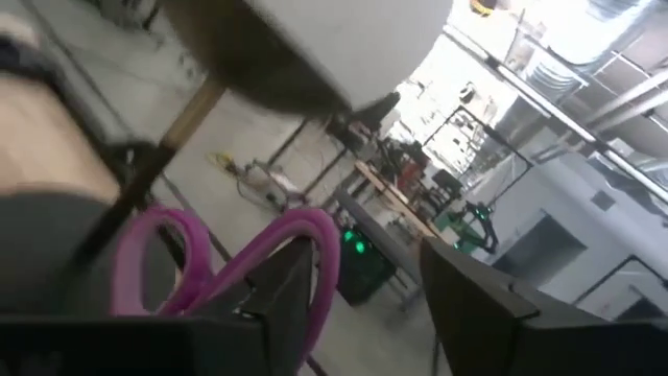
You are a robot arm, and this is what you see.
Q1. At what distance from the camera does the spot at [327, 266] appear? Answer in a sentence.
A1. The spot at [327, 266] is at a depth of 9 centimetres.

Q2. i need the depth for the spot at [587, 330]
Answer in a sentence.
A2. The estimated depth of the spot at [587, 330] from the camera is 5 centimetres.

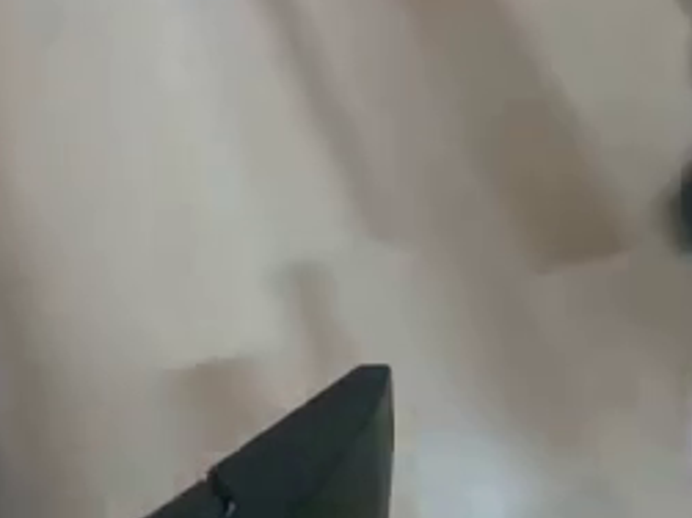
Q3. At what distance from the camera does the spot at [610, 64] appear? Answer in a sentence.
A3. The spot at [610, 64] is at a depth of 37 centimetres.

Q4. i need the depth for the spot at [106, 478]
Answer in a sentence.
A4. The estimated depth of the spot at [106, 478] from the camera is 27 centimetres.

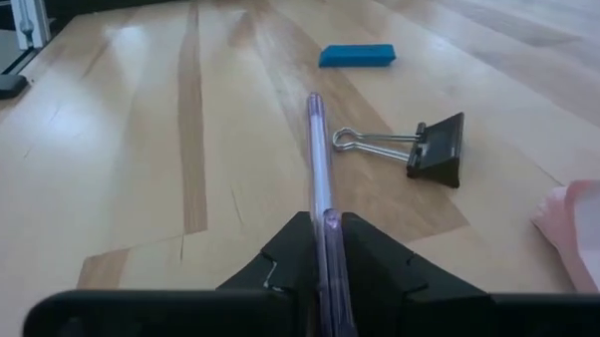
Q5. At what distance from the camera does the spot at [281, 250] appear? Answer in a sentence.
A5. The spot at [281, 250] is at a depth of 8 centimetres.

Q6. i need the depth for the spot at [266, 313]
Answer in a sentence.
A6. The estimated depth of the spot at [266, 313] from the camera is 4 centimetres.

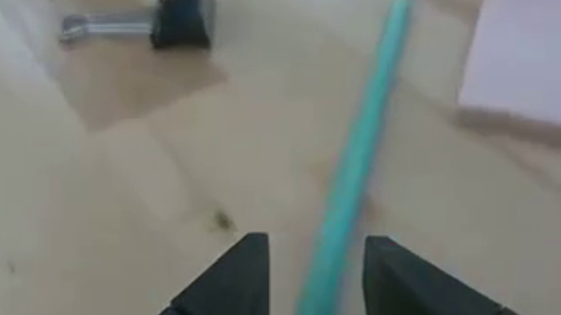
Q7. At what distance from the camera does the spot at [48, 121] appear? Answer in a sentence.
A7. The spot at [48, 121] is at a depth of 17 centimetres.

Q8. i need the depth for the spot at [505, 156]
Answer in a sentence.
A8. The estimated depth of the spot at [505, 156] from the camera is 16 centimetres.

